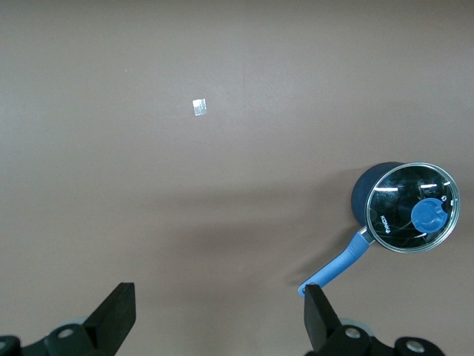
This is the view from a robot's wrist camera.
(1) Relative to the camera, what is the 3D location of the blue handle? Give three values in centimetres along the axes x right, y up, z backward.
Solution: (22.6, -12.0, -53.7)
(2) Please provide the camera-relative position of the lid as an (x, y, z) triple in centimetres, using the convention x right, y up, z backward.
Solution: (29.2, -5.2, -48.2)
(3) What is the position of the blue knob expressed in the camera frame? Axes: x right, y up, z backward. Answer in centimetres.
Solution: (32.1, -5.8, -48.3)
